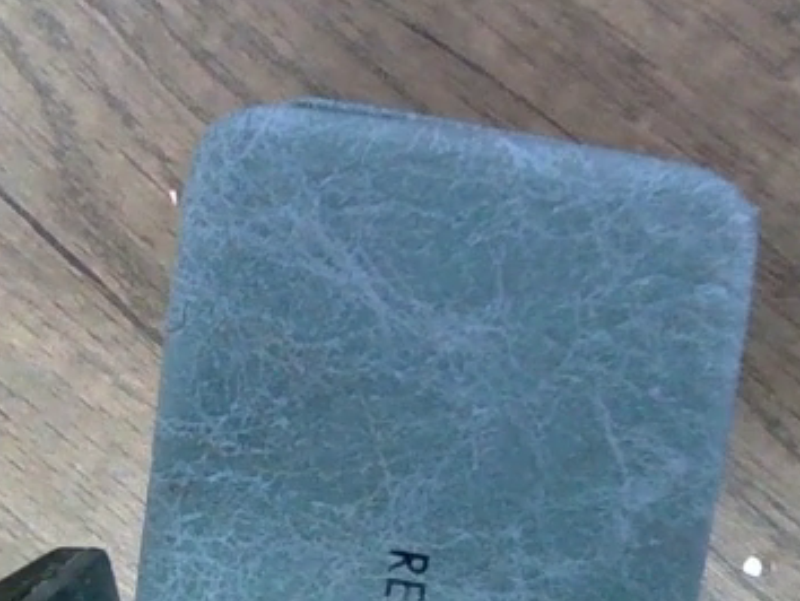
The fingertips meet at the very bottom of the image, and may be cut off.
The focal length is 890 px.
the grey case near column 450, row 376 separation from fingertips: 2.4 cm
